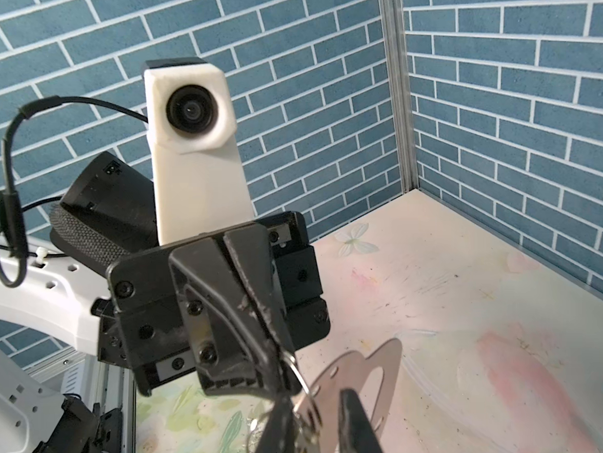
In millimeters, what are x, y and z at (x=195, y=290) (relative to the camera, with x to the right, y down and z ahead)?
(-41, 23, 138)

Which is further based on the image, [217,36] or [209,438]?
[217,36]

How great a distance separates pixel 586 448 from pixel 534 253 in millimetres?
329

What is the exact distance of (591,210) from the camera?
1.642 ft

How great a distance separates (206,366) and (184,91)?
0.10 metres

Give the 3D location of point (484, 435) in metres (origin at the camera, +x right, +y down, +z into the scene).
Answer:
(0.224, 0.236, 0.427)

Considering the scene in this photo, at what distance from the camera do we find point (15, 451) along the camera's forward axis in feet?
1.34

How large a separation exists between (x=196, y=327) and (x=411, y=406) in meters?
0.43

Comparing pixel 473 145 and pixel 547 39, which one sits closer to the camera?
pixel 547 39

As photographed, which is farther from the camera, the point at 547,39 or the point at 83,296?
the point at 547,39

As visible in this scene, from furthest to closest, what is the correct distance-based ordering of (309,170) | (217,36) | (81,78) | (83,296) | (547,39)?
(309,170) → (217,36) → (81,78) → (547,39) → (83,296)

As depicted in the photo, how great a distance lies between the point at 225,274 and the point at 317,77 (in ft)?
2.12

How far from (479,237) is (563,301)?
0.595ft

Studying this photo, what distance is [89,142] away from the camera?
0.60 metres

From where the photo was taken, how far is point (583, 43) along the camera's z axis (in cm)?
41.4

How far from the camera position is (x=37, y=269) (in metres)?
0.26

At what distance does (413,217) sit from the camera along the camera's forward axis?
30.56 inches

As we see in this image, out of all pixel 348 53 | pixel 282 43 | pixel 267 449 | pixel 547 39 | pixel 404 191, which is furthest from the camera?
pixel 404 191

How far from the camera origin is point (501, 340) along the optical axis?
509 millimetres

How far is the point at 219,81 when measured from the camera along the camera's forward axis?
138mm

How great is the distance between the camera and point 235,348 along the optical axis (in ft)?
0.46

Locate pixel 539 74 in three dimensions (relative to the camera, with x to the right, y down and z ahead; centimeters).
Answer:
(34.5, -20.7, 48.3)

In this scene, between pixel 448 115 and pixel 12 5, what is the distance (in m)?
0.74
